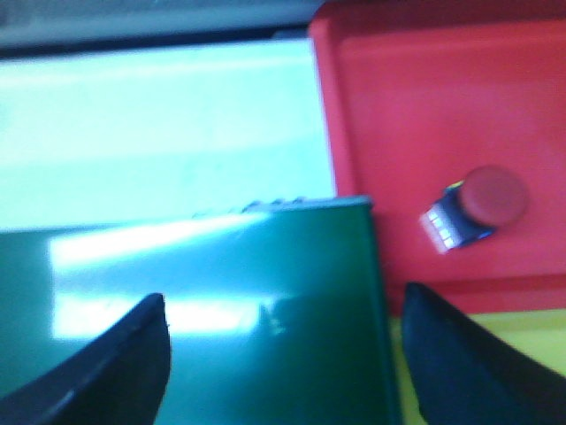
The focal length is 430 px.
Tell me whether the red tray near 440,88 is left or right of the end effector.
right
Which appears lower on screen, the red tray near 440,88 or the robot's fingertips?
the robot's fingertips
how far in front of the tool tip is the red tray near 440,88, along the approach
27.4 cm
